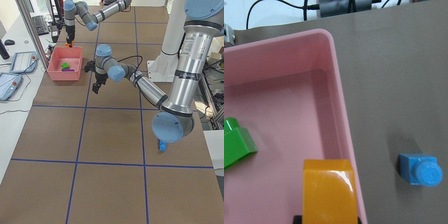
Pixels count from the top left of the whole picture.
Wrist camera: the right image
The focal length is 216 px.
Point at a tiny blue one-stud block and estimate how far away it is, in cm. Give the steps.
Location: (420, 170)
Edge pixels: (397, 170), (442, 170)
Size in pixels = 442 - 397 = 45 px
True size ≈ 5.4 cm
Distance from the camera = focal length * true size / size in pixels = 216 * 5.4 / 45 = 25.9 cm
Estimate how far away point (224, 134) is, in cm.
28.4
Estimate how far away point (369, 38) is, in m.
0.306
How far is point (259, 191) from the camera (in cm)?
30.3
